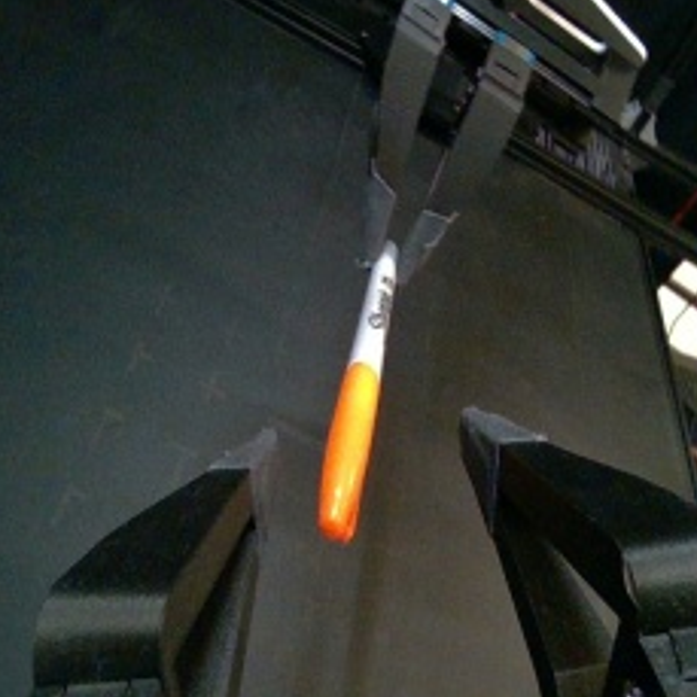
1. camera to the spot at <187, 126> distance pls
about 45.6 centimetres
2. Please tell me the depth of the spot at <299, 588> as seen from the camera.
about 29.6 centimetres
3. What's the 3D distance the spot at <171, 68> to the spot at <1, 251>?
about 23.0 centimetres
4. which one is more distant the spot at <1, 251> or the spot at <528, 129>
the spot at <528, 129>
